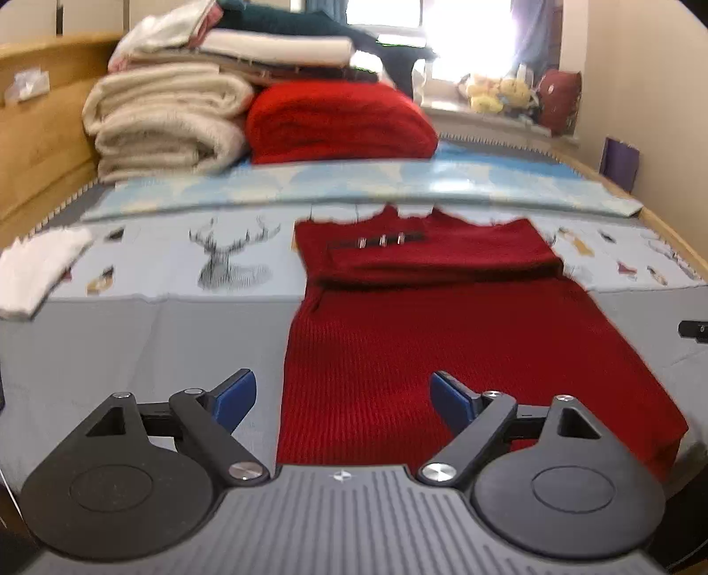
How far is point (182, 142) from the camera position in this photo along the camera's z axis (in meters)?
0.823

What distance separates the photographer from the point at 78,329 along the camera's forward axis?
384 mm

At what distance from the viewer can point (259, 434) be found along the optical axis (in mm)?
294

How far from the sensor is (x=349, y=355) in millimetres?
365

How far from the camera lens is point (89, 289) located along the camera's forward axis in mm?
458

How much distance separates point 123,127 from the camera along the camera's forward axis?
2.484 feet

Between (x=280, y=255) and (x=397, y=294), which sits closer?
(x=397, y=294)

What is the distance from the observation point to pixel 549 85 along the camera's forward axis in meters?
1.231

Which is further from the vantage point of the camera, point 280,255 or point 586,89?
point 586,89

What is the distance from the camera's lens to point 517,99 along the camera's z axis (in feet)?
4.169

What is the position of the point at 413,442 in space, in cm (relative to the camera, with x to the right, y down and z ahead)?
(6.2, 13.5, 28.2)

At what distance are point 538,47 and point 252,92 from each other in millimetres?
1796

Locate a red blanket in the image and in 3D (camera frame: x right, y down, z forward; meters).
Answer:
(336, 124), at (-0.029, -0.493, 0.851)

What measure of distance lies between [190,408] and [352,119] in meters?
0.930

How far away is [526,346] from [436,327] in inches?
4.91

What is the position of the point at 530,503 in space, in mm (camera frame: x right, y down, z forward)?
(35, 39, 47)

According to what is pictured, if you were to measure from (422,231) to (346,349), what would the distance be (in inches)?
12.02

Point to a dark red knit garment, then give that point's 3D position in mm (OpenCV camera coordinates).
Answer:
(443, 336), at (118, 48, 392)

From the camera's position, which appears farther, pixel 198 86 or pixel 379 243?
pixel 198 86

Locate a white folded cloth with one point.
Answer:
(38,270)
